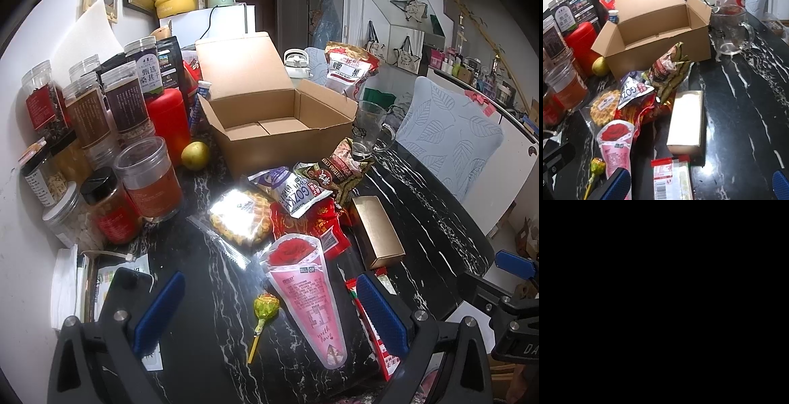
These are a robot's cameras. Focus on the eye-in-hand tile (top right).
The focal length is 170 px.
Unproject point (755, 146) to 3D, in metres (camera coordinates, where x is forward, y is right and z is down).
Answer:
(0.221, 0.130, 0.067)

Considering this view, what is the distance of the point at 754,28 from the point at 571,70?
21.18 inches

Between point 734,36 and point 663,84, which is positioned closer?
point 663,84

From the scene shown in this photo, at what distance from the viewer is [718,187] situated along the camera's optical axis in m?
0.197

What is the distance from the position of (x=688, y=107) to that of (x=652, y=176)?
115 mm

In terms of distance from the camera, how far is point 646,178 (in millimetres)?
237

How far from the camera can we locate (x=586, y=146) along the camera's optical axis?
12.48 inches

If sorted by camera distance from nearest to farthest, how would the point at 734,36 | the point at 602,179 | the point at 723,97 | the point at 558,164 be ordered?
the point at 558,164 → the point at 602,179 → the point at 723,97 → the point at 734,36

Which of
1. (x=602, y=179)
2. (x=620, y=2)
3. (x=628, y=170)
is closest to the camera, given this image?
(x=628, y=170)

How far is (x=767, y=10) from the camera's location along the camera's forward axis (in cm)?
171.5

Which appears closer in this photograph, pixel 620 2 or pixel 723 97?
pixel 723 97

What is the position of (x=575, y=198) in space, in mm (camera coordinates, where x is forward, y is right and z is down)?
(243, -174, 165)

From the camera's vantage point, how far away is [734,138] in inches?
9.43

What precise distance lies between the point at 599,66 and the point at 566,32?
0.148 meters

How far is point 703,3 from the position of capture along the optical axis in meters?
0.368

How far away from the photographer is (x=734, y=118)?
26.5cm

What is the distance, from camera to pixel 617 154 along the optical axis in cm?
24.8

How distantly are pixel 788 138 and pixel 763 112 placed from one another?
0.208 ft

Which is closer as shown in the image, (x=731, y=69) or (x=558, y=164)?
(x=558, y=164)

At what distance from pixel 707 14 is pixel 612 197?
373 millimetres

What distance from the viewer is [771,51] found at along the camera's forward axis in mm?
367

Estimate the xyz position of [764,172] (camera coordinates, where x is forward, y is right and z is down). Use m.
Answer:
(0.189, 0.130, 0.098)

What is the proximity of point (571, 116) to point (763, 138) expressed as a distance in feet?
1.427
